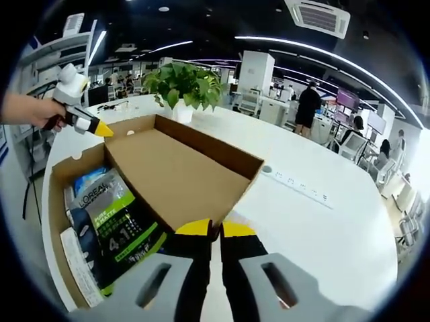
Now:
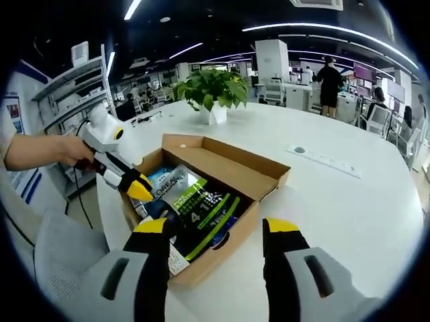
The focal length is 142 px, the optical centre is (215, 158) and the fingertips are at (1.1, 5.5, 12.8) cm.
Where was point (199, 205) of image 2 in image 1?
[120, 230]
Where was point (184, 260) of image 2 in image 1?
[98, 295]
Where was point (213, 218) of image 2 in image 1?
[134, 252]
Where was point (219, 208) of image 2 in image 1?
[141, 240]
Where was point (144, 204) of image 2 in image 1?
[71, 211]
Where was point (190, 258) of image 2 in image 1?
[106, 293]
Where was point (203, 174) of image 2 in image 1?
[131, 188]
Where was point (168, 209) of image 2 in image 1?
[89, 225]
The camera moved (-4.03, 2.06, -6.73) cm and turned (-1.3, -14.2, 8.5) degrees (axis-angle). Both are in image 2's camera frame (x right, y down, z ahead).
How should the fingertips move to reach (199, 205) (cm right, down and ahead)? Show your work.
Match in image 1: (120, 230)
Lens distortion: too large to triangulate
Estimated depth ≈ 21.5 cm
Right of the camera ≈ -2.5 cm
Down from the camera ≈ 7.4 cm
Offset = (right, down, depth) - fingertips = (-2.5, 7.4, 21.5) - (1.1, 5.5, 12.8) = (-3.6, 1.9, 8.7) cm
Between the fingers? no
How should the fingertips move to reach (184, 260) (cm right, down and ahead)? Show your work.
Match in image 1: (98, 295)
Lens distortion: too large to triangulate
Estimated depth ≈ 14.3 cm
Right of the camera ≈ -3.9 cm
Down from the camera ≈ 13.0 cm
Offset = (right, down, depth) - fingertips = (-3.9, 13.0, 14.3) - (1.1, 5.5, 12.8) = (-5.0, 7.5, 1.5) cm
Between the fingers? no
